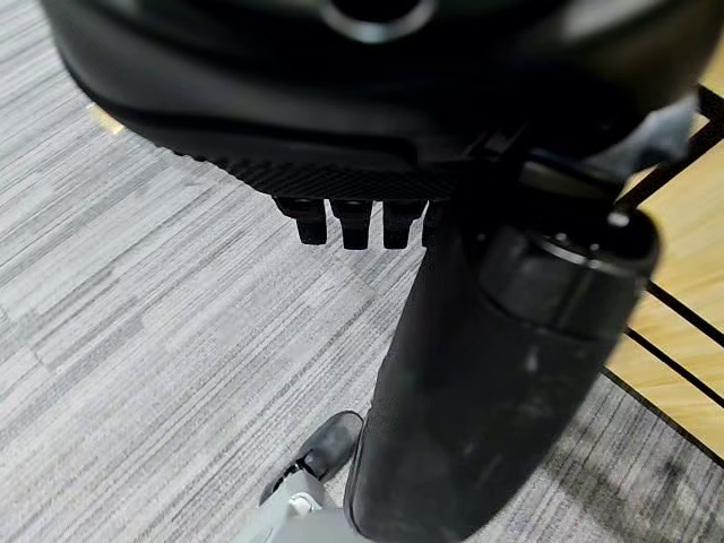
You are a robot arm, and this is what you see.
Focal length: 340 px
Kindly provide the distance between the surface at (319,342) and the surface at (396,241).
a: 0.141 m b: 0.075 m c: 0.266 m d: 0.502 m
d
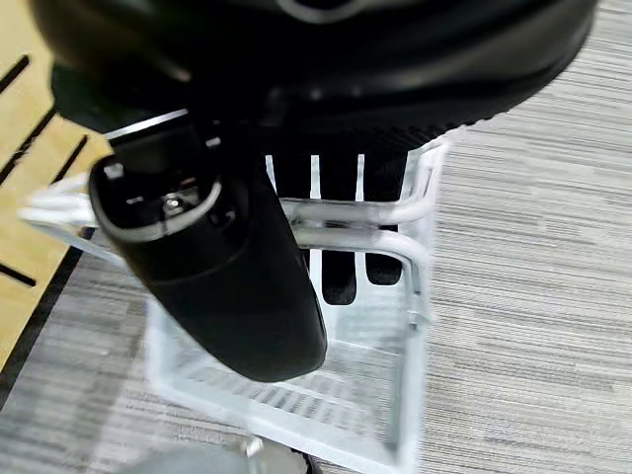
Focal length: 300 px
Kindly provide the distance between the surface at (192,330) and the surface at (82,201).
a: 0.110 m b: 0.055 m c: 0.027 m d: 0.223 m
a
